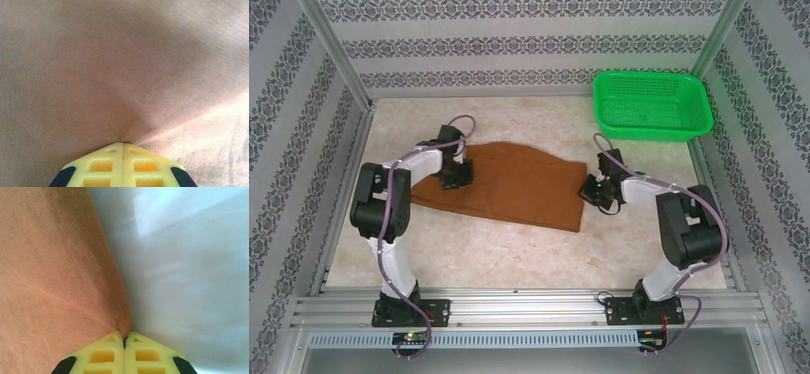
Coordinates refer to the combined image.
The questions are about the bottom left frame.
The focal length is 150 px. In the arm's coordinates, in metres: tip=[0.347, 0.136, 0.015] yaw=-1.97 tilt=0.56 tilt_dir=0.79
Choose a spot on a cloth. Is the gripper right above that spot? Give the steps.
Cloth: at (50, 265)
Spot straight below the gripper: (131, 333)
Error right in the image ≈ -0.050 m
Error up in the image ≈ 0.044 m
Image right, in the arm's axes = (cos(yaw), sin(yaw)) = (cos(-1.97), sin(-1.97)) = (-0.389, -0.921)
Image up, in the arm's axes = (-sin(yaw), cos(yaw)) = (0.921, -0.389)
Move = error right * image right + error up * image up = -0.050 * (-0.389, -0.921) + 0.044 * (0.921, -0.389) = (0.060, 0.029) m
Goal = tip + move = (0.347, 0.136) + (0.060, 0.029) = (0.407, 0.165) m
Distance to move = sqrt(0.060^2 + 0.029^2) = 0.067 m
Lined up (within 0.02 m)? 0.067 >= 0.02, so no
